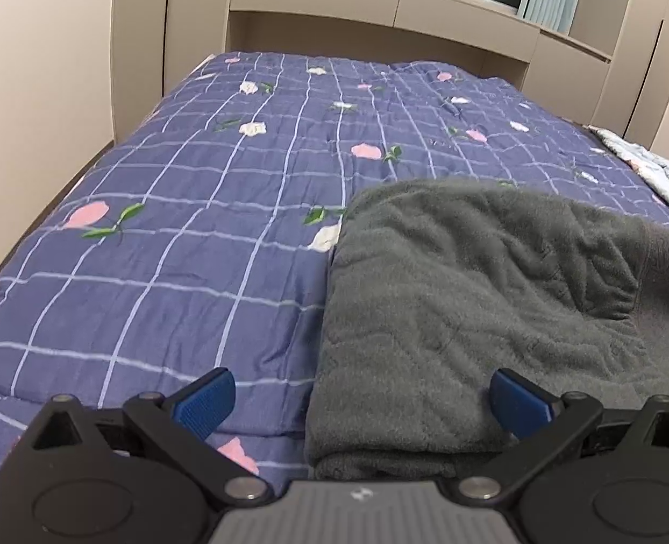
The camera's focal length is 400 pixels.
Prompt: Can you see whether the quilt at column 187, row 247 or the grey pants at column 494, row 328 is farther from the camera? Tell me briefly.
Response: The quilt, I'd say.

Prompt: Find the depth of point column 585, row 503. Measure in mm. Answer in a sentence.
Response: It's about 47 mm away.

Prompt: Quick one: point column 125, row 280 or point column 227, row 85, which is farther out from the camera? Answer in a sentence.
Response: Point column 227, row 85 is the farther one.

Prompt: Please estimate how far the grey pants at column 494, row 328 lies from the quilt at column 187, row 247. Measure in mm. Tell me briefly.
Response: Just about 248 mm.

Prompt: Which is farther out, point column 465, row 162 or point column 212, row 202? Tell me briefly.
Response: point column 465, row 162

